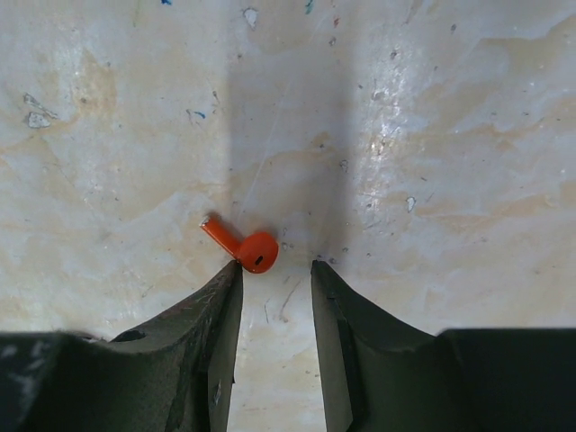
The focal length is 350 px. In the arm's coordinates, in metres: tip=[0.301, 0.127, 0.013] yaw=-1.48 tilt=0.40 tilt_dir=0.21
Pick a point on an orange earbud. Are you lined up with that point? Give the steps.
Orange earbud: pixel (256, 252)
Spot straight below the gripper: (279, 264)
Error right in the picture ≈ -0.008 m
Error up in the picture ≈ 0.009 m
Picture right, in the arm's axes = (cos(yaw), sin(yaw)) = (cos(-1.48), sin(-1.48)) = (0.091, -0.996)
Picture up, in the arm's axes = (-sin(yaw), cos(yaw)) = (0.996, 0.091)
Move = error right × picture right + error up × picture up = -0.008 × (0.091, -0.996) + 0.009 × (0.996, 0.091) = (0.008, 0.009) m
Goal = tip + move = (0.301, 0.127) + (0.008, 0.009) = (0.309, 0.136) m
Length of the move = √(0.008² + 0.009²) = 0.012 m
Lined up (within 0.02 m)? 0.012 < 0.02, so yes
